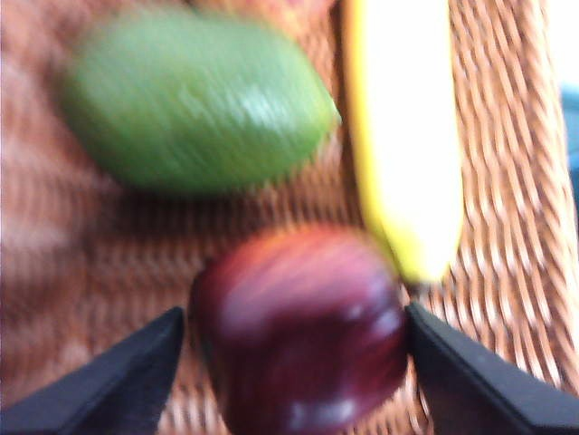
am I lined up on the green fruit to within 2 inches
No.

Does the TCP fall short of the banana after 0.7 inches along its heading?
Yes.

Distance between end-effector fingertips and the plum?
0.9 inches.

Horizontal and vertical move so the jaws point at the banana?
Right: 1.5 inches, up: 1.8 inches.

